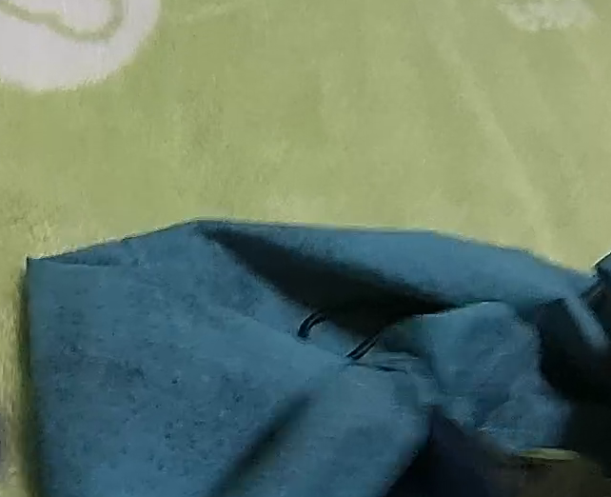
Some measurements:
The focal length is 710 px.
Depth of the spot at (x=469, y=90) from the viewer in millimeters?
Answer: about 292 mm
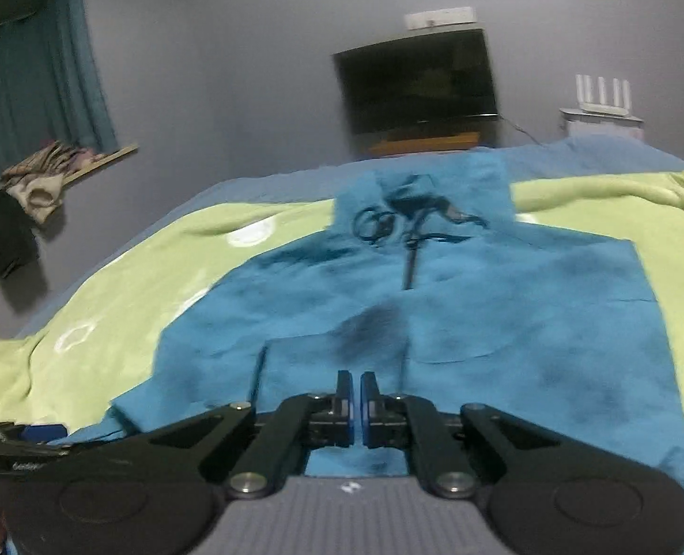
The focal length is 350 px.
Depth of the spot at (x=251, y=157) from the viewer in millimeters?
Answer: about 2441 mm
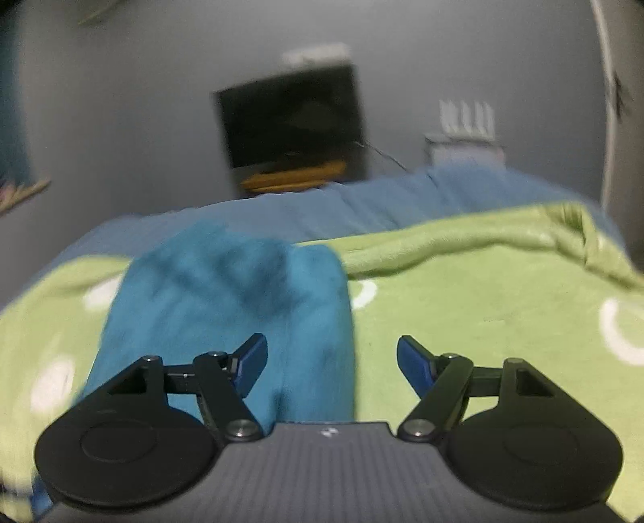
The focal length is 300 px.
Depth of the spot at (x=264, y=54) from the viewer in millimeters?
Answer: about 1413 mm
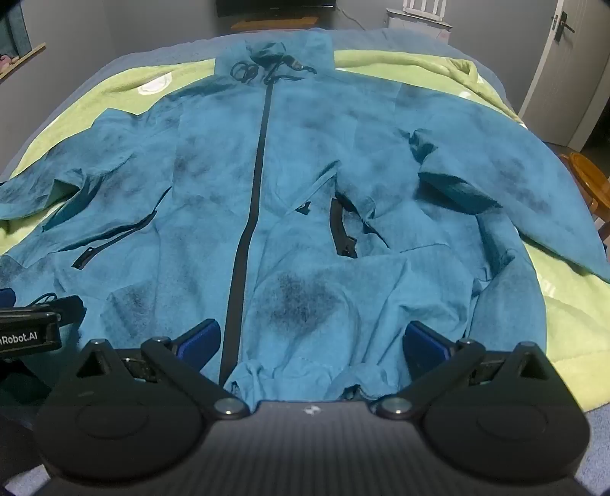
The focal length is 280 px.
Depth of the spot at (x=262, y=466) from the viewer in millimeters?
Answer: about 39 mm
